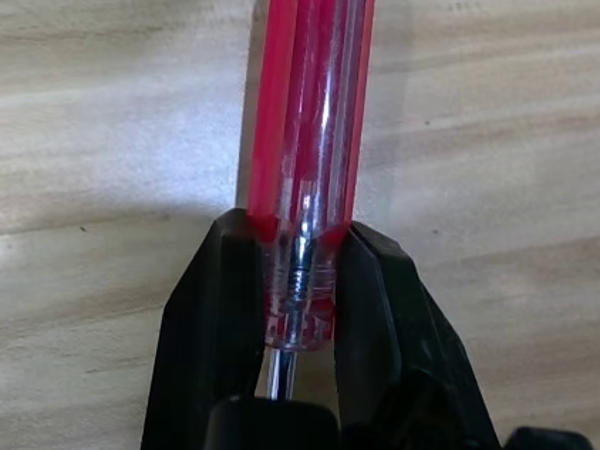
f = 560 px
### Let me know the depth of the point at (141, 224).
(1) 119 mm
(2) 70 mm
1

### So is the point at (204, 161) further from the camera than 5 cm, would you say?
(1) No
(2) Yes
2

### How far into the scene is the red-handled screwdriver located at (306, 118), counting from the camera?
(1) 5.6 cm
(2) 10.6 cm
2

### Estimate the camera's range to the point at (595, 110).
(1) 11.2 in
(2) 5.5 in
2

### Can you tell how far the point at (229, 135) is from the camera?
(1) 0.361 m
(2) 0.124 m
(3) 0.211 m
2

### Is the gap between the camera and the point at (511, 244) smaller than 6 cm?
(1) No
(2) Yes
1

